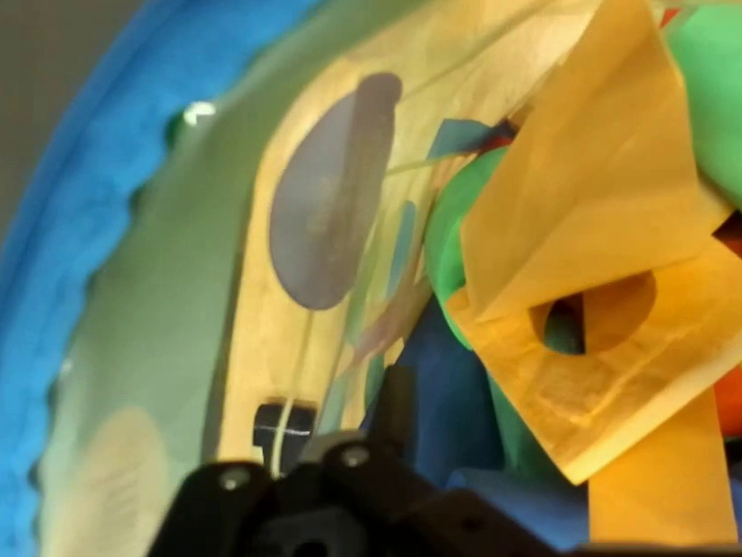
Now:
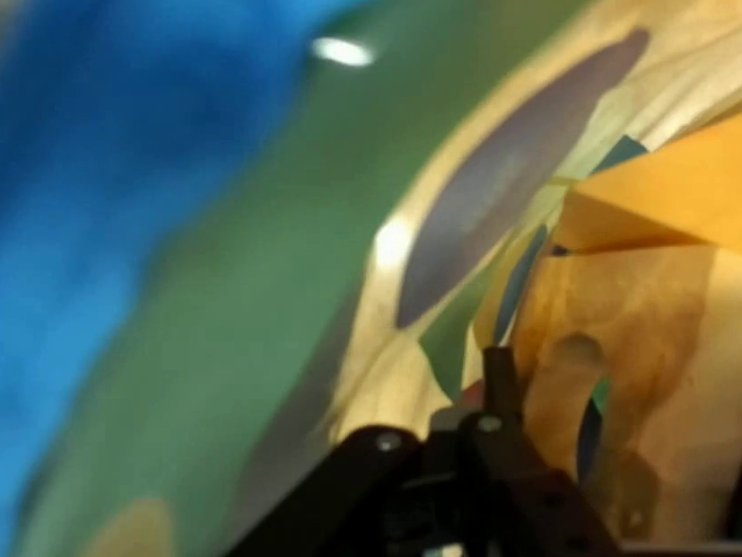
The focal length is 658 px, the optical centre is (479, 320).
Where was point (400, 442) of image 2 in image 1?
on the gripper
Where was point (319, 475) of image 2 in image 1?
on the gripper
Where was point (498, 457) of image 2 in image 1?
on the gripper
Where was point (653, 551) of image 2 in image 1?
on the gripper
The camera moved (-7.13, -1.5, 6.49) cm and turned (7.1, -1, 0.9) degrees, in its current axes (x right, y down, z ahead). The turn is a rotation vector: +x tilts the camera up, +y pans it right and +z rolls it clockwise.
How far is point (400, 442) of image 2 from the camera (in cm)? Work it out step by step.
Match in image 1: it moves with the camera, so can't triangulate
Estimated depth ≈ 11.5 cm
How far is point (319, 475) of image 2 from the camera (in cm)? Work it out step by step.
Match in image 1: it moves with the camera, so can't triangulate
Estimated depth ≈ 10.6 cm
